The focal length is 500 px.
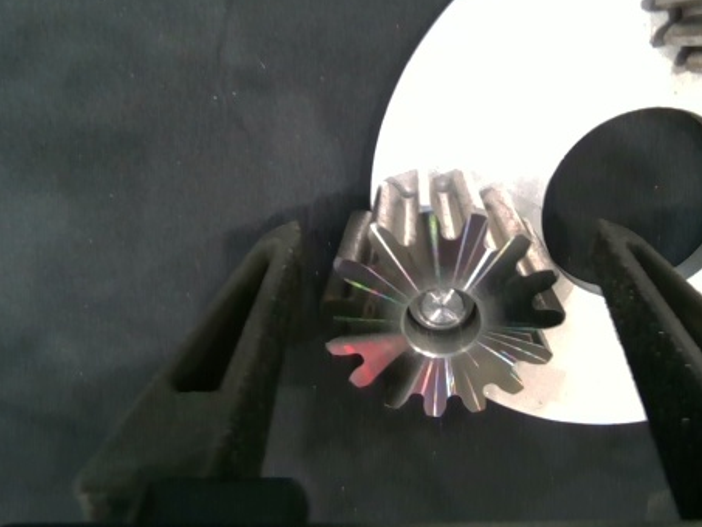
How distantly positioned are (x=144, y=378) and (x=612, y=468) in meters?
0.159

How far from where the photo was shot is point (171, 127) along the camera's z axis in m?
0.134

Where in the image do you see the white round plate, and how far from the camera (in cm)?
[487,104], 11.8 cm

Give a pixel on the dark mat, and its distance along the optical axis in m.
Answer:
[84,120], 0.136 m

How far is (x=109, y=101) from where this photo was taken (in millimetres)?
133

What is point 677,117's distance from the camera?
11.9 cm

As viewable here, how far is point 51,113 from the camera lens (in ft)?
0.447

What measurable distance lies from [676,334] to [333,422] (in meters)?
0.113

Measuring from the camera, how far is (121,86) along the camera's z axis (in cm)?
13.1

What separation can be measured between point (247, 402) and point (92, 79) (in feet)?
0.320

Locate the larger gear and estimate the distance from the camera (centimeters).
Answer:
(436, 313), 11.0 centimeters

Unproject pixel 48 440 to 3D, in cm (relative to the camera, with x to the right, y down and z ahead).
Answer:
(-10.2, 6.0, 18.2)

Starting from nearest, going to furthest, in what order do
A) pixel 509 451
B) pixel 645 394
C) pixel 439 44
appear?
pixel 645 394, pixel 439 44, pixel 509 451

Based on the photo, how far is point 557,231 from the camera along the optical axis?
0.134 metres

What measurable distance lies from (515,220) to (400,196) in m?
0.028

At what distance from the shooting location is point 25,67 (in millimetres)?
132

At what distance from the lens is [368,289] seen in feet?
0.341

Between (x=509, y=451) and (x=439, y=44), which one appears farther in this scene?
(x=509, y=451)

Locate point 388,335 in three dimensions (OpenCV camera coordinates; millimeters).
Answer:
(8, 15, 108)

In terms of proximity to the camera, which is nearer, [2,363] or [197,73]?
[197,73]
